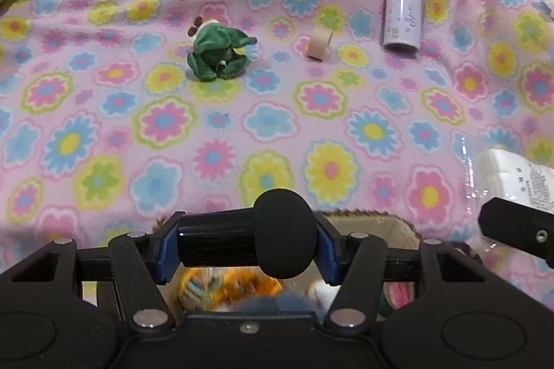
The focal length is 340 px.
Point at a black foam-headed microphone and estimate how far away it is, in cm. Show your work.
Pixel: (283, 233)
Opposite edges: (283, 189), (288, 278)
Apparent size = √((288 - 283)² + (278 - 189)²) = 89 px
True size ≈ 3.5 cm
Depth = focal length × true size / apparent size = 340 × 3.5 / 89 = 13.4 cm
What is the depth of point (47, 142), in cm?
31.9
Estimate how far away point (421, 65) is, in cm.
48.7
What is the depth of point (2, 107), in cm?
33.6
